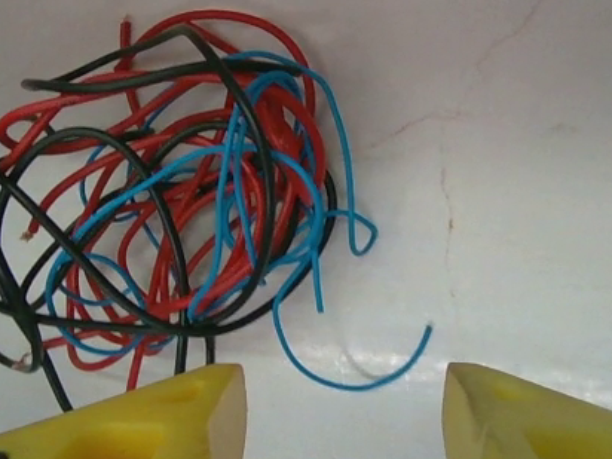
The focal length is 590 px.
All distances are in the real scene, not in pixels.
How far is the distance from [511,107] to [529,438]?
0.397 feet

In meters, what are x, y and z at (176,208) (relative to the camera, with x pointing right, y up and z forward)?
(-0.048, 0.008, 0.219)

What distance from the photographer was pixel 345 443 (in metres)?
0.22

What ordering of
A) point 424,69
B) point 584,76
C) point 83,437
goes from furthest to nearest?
point 424,69 → point 584,76 → point 83,437

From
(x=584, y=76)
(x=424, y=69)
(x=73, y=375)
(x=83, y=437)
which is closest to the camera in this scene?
(x=83, y=437)

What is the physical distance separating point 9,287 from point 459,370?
0.15m

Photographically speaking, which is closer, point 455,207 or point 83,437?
point 83,437

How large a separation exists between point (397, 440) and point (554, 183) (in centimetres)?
10.7

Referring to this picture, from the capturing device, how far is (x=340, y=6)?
18.5 cm

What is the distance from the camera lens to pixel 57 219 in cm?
26.6

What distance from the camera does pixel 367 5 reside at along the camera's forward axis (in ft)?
0.59

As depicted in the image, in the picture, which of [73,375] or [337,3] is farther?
[73,375]

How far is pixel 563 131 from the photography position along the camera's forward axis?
16.3 cm

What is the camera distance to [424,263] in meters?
0.19

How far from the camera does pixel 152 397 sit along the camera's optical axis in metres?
0.08

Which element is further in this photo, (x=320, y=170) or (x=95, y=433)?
(x=320, y=170)

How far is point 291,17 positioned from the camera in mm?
193

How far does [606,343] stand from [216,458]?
0.14 meters

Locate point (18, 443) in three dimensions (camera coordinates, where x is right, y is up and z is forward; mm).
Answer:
(-33, -24, 70)

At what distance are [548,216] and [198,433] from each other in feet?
0.44

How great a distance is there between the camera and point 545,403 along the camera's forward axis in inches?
3.00

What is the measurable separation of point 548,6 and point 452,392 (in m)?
0.12

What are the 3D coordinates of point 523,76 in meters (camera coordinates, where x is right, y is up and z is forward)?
(0.064, 0.045, 0.165)
